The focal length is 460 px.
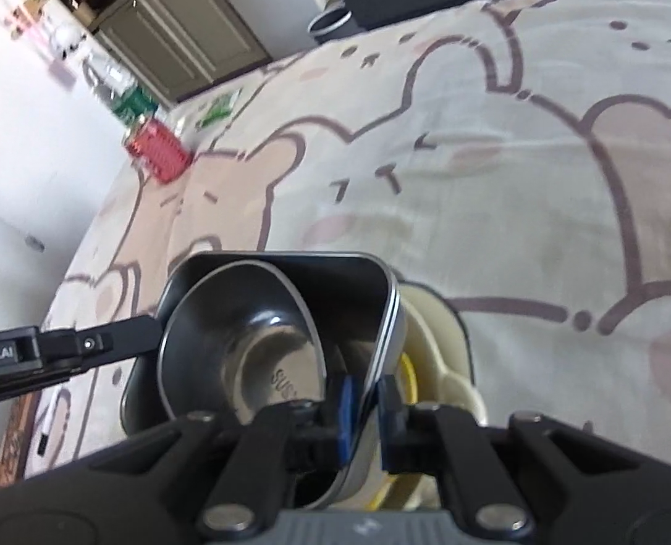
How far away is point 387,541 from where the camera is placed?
5.3cm

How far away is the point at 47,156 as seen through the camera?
1.03 metres

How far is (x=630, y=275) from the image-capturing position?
0.25 m

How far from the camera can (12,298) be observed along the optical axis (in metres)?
0.93

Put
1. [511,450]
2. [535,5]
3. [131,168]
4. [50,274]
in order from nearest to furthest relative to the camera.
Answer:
[511,450], [535,5], [131,168], [50,274]

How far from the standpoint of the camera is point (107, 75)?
581 mm

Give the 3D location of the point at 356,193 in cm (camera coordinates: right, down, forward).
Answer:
(1.8, -7.2, 41.3)

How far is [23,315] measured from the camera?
3.135 ft

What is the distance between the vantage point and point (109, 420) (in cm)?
43.3

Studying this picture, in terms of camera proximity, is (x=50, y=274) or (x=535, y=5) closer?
(x=535, y=5)

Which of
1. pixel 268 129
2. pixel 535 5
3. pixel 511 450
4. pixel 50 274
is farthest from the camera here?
pixel 50 274

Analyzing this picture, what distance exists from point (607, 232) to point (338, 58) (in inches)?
17.51

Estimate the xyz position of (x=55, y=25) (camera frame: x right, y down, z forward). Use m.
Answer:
(-0.795, -0.688, 0.973)

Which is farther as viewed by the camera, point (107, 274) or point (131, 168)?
point (131, 168)

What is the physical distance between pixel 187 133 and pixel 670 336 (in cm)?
70.3

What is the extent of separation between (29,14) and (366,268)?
4.333 feet

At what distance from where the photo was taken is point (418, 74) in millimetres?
470

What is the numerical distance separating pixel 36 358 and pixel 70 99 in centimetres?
122.8

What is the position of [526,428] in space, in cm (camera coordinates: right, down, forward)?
(3.9, 3.2, 8.5)

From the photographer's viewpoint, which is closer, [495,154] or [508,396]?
[508,396]

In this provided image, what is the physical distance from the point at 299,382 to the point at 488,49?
16.58 inches

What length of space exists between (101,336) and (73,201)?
3.661ft

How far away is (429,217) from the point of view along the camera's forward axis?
35.8 cm
